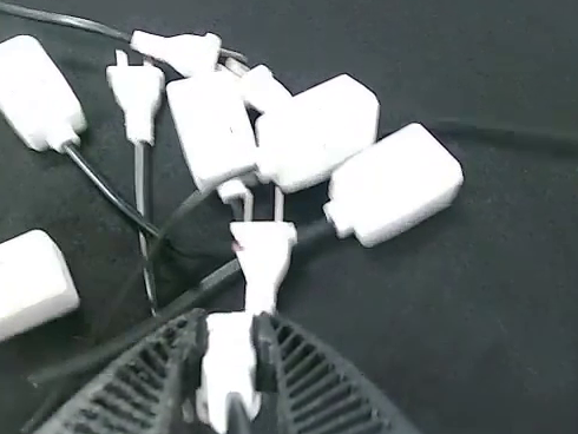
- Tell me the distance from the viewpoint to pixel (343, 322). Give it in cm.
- 21.0 centimeters.
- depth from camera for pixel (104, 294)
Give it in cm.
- 21.2 centimeters.
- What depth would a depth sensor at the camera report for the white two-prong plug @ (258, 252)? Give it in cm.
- 20.5 centimeters.
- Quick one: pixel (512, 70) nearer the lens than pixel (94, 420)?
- Nope.
